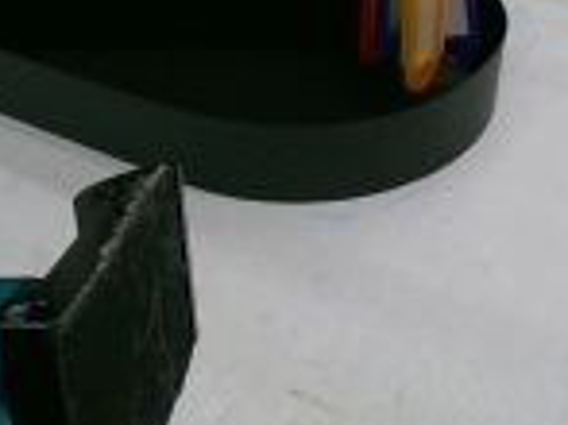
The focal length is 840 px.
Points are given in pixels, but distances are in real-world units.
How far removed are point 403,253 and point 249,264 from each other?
0.154 ft

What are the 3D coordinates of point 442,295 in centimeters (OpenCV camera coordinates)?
(4.6, 2.4, 24.0)

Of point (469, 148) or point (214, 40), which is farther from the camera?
point (214, 40)

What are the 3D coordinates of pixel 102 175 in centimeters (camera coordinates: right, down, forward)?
(-6.0, -1.2, 29.0)

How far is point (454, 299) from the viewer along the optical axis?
239 millimetres

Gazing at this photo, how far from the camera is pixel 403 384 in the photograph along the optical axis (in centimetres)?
21.5

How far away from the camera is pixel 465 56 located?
0.329m

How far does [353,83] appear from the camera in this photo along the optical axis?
0.330 metres

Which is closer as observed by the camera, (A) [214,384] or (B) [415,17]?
(A) [214,384]

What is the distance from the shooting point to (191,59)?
0.349 metres

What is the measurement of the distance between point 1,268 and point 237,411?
0.090 metres

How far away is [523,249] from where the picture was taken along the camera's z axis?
0.254 meters

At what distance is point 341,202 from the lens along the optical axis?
27.5cm

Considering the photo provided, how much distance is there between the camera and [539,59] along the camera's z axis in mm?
343

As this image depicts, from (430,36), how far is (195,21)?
0.100 meters

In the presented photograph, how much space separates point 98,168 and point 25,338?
0.224 m

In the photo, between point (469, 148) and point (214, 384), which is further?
point (469, 148)
